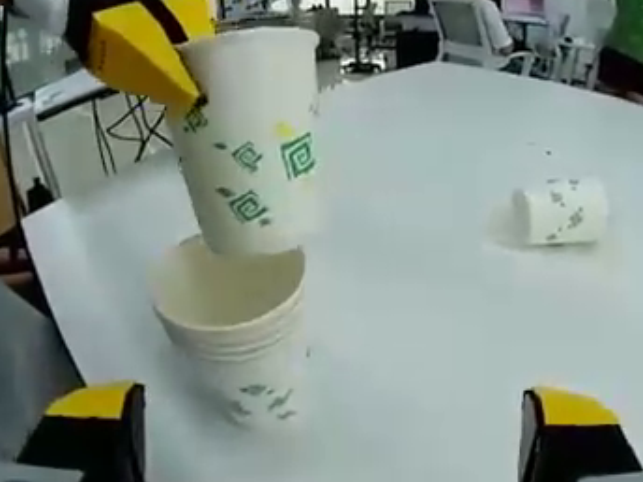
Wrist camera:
Point to a long white table.
(x=628, y=339)
I'm about to grab the cup at (x=251, y=142). How wide is it in inches? Just the number.
2.1
